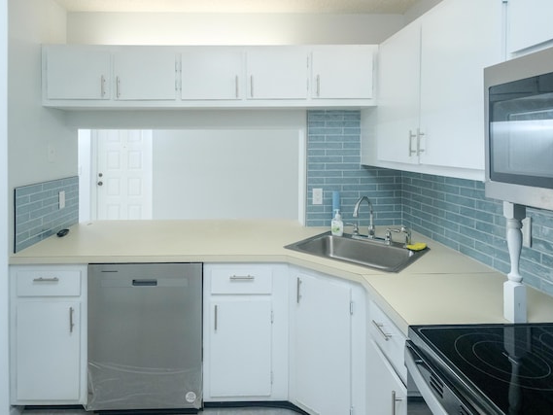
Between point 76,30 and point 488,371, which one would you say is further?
point 76,30

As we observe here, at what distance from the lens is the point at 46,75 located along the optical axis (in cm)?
264

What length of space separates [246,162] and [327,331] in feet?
8.91

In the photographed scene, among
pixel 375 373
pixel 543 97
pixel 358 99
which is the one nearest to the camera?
pixel 543 97

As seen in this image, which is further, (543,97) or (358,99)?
(358,99)

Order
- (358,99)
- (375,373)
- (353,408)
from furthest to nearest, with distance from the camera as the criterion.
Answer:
(358,99) > (353,408) > (375,373)

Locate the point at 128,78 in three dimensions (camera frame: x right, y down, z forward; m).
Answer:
(-0.83, -0.73, 2.65)

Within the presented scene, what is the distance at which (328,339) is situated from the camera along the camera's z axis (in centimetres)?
222

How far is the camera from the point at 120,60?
2639 millimetres

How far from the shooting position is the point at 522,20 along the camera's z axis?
1.29m

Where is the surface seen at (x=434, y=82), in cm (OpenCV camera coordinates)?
(64, -51, 190)

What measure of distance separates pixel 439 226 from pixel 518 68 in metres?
1.53

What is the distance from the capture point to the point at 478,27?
5.05 feet

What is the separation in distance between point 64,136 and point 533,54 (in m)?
2.71

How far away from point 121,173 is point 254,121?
2604mm

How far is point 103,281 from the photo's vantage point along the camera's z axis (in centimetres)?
235

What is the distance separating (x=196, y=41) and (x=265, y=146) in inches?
68.9

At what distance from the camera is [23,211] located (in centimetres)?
245

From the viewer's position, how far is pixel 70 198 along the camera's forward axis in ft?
10.1

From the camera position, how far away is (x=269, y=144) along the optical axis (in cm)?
465

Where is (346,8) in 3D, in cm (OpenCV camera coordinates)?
(43, -123, 289)

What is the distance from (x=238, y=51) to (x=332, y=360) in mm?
1728

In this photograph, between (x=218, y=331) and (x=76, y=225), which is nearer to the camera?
(x=218, y=331)
